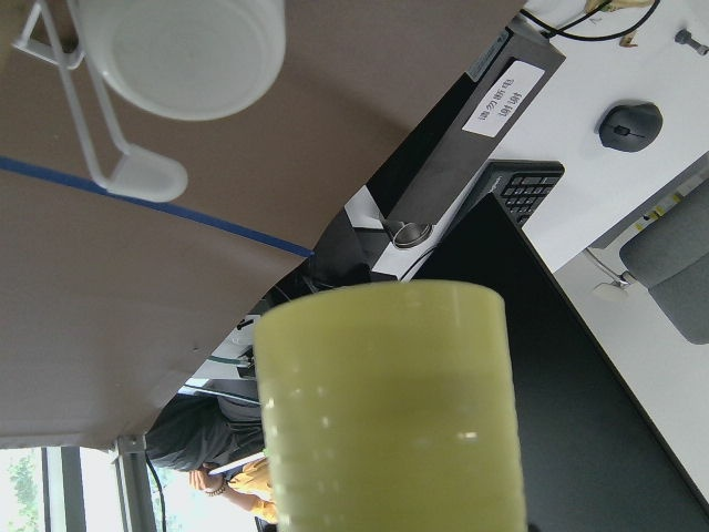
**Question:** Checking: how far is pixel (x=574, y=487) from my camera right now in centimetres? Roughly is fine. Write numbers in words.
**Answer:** thirty-nine centimetres

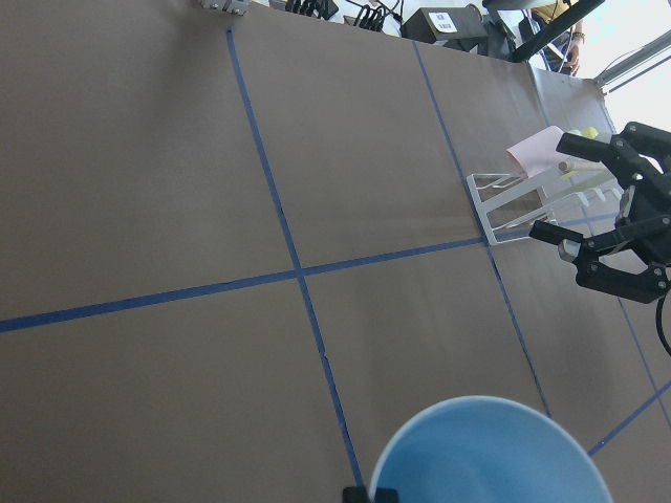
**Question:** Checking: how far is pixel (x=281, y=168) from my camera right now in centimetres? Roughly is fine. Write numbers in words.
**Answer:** sixty-three centimetres

